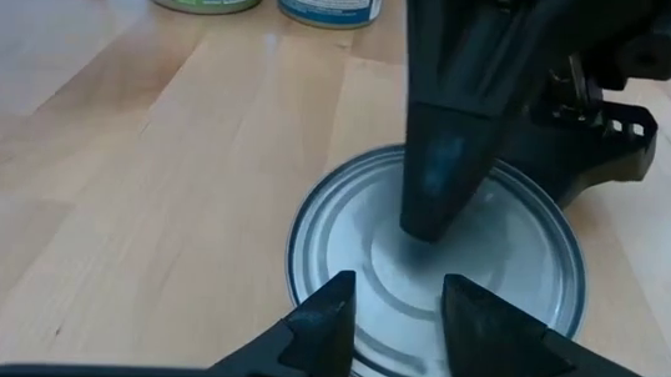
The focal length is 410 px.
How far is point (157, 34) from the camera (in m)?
0.234
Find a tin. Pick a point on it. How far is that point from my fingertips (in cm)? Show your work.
Where the fingertips would meet: at (395, 293), depth ~ 11.0 cm
Tin: at (344, 11), depth ~ 26.7 cm
Ahead = object depth - fingertip depth = 26.7 - 11.0 = 15.7 cm
Right of the fingertips ~ -1.9 cm
Down from the fingertips ~ -15.9 cm
Distance = sqrt(ahead**2 + right**2 + down**2) = sqrt(15.7**2 + (-1.9)**2 + (-15.9)**2) = 22.4 cm
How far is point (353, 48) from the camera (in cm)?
25.4
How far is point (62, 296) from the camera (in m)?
0.128
